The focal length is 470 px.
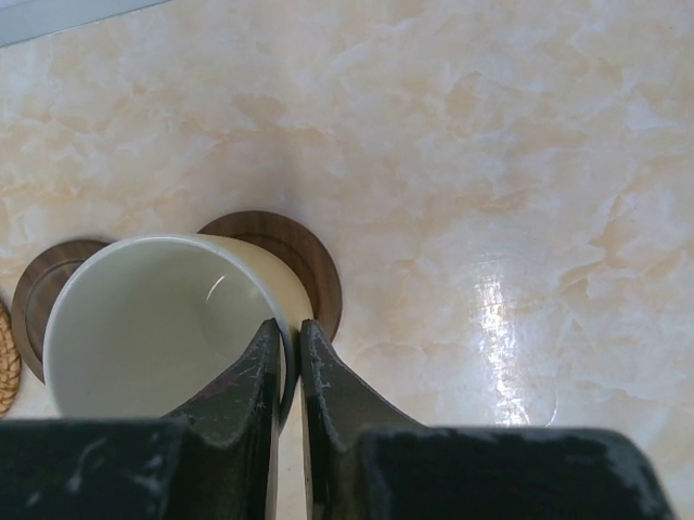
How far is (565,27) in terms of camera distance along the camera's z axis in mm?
227

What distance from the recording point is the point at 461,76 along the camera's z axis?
0.230 metres

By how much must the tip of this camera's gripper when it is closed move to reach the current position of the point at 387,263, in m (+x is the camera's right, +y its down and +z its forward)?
(0.037, -0.020, 0.091)

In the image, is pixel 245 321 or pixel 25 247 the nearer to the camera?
pixel 245 321

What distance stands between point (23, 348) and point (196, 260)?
0.479 feet

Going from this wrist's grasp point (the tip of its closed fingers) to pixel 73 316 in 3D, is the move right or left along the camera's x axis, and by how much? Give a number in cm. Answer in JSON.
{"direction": "left", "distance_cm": 6.9}

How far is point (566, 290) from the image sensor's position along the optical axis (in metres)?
0.236

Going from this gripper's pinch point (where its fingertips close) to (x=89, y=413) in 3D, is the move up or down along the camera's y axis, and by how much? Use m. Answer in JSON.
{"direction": "down", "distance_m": 0.028}

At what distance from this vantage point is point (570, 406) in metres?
0.240

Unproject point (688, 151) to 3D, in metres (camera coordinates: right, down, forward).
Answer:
(0.156, -0.050, 0.229)

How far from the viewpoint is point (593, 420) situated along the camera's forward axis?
0.241 metres

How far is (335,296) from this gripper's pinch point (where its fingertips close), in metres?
0.090

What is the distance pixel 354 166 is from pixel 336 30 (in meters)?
0.067

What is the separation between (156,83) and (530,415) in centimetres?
25.6

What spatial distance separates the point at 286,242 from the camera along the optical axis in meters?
0.234

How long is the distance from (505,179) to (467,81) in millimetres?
50

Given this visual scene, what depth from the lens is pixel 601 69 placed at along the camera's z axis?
0.746 feet

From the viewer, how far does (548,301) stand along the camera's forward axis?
0.237 metres

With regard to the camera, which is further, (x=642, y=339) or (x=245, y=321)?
(x=642, y=339)

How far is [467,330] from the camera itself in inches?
9.44

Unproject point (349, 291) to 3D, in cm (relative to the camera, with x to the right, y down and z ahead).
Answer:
(0.1, 1.6, 24.1)

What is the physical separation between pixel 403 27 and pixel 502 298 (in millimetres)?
140

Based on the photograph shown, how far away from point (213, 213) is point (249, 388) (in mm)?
169

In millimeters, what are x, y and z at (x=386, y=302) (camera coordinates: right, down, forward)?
(19, 22, 241)
